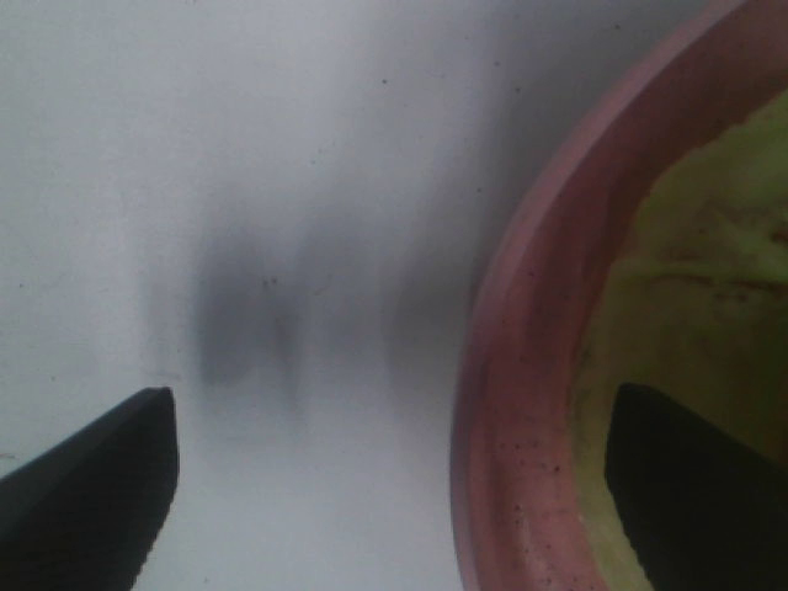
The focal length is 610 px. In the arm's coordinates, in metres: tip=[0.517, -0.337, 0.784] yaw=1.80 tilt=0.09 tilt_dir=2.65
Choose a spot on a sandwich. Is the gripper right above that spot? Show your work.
Sandwich: at (697, 283)
Spot straight below the gripper: (387, 390)
Gap right in the image ≈ 0.057 m
Gap up in the image ≈ 0.030 m
Image right, in the arm's axes = (cos(yaw), sin(yaw)) = (cos(1.80), sin(1.80)) = (-0.227, 0.974)
Image up, in the arm's axes = (-sin(yaw), cos(yaw)) = (-0.974, -0.227)
Move = gap right · image right + gap up · image up = 0.057 · (-0.227, 0.974) + 0.030 · (-0.974, -0.227) = (-0.042, 0.049) m
Goal = tip + move = (0.517, -0.337) + (-0.042, 0.049) = (0.475, -0.288) m
Length of the move = √((-0.042)² + 0.049²) = 0.065 m
Lined up (within 0.02 m)? 0.065 ≥ 0.02, so no
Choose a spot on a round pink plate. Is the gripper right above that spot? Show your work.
Round pink plate: at (517, 371)
Spot straight below the gripper: (387, 390)
Gap right in the image ≈ 0.026 m
Gap up in the image ≈ 0.009 m
Image right, in the arm's axes = (cos(yaw), sin(yaw)) = (cos(1.80), sin(1.80)) = (-0.227, 0.974)
Image up, in the arm's axes = (-sin(yaw), cos(yaw)) = (-0.974, -0.227)
Move = gap right · image right + gap up · image up = 0.026 · (-0.227, 0.974) + 0.009 · (-0.974, -0.227) = (-0.015, 0.023) m
Goal = tip + move = (0.517, -0.337) + (-0.015, 0.023) = (0.502, -0.314) m
Length of the move = √((-0.015)² + 0.023²) = 0.027 m
Lined up (within 0.02 m)? 0.027 ≥ 0.02, so no
